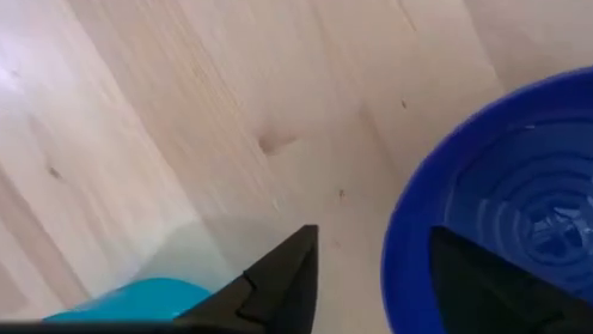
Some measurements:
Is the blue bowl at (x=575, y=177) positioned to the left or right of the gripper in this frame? right
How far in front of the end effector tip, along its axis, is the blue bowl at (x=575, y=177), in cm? 3.1
